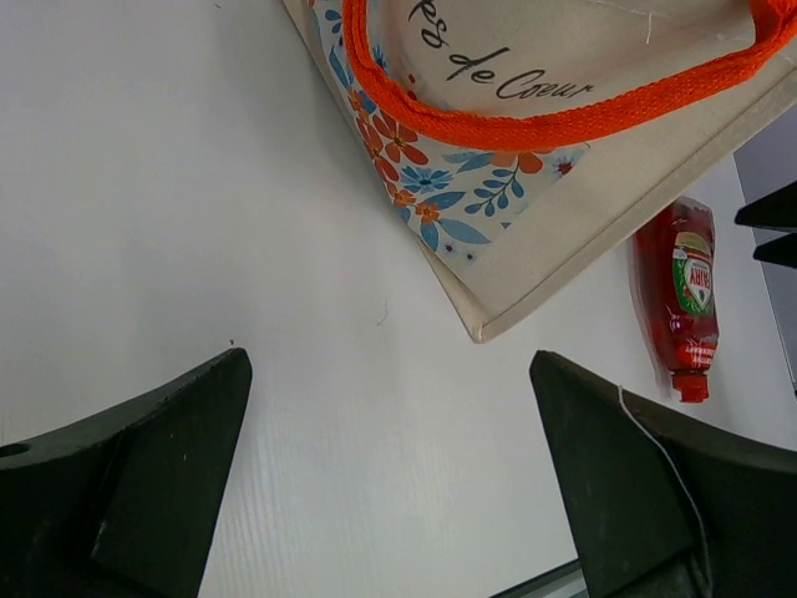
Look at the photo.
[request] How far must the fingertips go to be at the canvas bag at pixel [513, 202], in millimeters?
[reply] 196
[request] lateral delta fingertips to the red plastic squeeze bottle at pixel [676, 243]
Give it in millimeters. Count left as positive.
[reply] -276
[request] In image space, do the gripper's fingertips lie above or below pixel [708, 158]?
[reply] below
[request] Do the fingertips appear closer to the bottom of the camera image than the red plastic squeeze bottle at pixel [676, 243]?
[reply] yes
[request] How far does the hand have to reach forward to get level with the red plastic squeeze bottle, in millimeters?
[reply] 277
